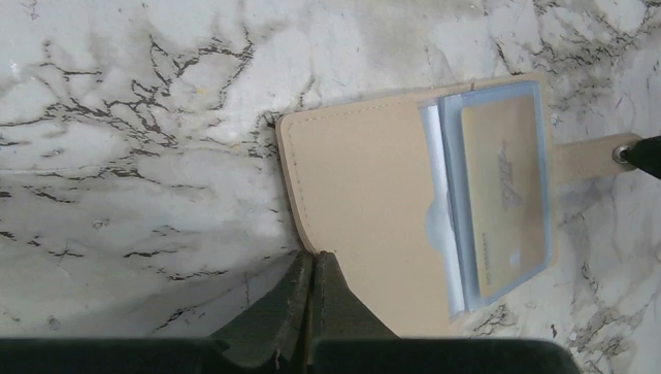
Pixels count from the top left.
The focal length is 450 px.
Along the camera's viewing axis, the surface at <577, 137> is 26.0 cm out.
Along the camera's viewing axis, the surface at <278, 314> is 9.0 cm out.
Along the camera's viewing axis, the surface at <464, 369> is 3.2 cm out.
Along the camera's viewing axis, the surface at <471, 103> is 19.0 cm out.
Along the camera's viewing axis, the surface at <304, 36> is 15.0 cm out.
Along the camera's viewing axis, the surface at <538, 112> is 21.9 cm out.
